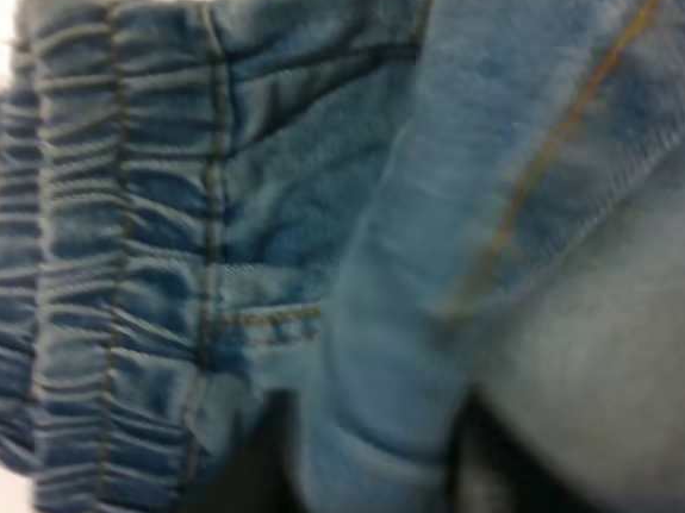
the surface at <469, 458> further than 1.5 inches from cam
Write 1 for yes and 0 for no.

1

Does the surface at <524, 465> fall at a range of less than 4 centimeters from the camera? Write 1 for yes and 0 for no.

0

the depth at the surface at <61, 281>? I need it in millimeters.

~186 millimeters

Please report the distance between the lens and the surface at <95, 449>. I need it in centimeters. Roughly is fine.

~19 centimeters

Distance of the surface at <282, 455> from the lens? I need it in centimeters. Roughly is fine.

~9 centimeters

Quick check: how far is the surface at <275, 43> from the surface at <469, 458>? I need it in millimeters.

~121 millimeters

